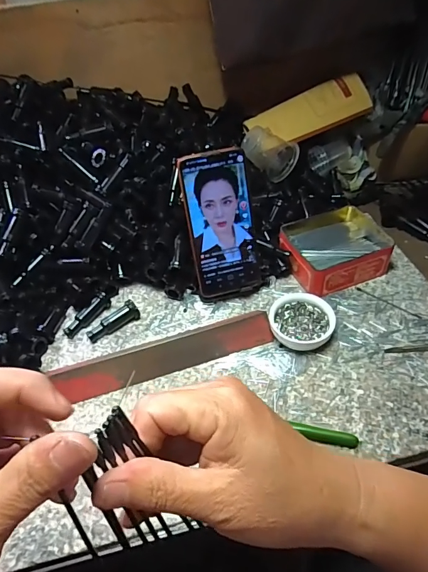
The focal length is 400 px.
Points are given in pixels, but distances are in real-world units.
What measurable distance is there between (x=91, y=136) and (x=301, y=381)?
432 millimetres

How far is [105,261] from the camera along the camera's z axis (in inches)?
21.19

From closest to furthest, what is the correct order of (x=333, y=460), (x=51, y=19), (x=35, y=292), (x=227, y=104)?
(x=333, y=460)
(x=35, y=292)
(x=51, y=19)
(x=227, y=104)

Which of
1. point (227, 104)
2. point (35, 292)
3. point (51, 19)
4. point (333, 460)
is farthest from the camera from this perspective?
point (227, 104)

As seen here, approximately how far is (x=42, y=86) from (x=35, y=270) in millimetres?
291

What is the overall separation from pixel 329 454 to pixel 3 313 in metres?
0.40

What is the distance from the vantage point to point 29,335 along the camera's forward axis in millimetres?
462

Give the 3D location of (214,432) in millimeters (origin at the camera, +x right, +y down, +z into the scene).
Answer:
(0, 67, 184)

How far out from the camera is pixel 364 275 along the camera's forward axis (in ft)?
1.72

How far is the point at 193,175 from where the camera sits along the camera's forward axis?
1.471 feet

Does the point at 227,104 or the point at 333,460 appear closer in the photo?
the point at 333,460

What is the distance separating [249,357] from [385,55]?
0.55 meters

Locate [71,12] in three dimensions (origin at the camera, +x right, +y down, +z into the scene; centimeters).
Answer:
(-20.5, -39.2, 57.8)

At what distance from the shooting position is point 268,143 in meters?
0.65

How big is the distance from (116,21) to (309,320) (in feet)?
1.71

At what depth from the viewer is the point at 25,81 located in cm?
58.9

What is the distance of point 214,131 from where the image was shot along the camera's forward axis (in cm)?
64.5

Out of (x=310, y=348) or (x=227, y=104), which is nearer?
(x=310, y=348)

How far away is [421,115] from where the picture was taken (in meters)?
0.66

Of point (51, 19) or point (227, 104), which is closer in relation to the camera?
point (51, 19)

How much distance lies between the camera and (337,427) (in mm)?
396

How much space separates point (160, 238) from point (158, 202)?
59 mm

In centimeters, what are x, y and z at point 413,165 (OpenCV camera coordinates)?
(34.8, -20.9, 70.2)
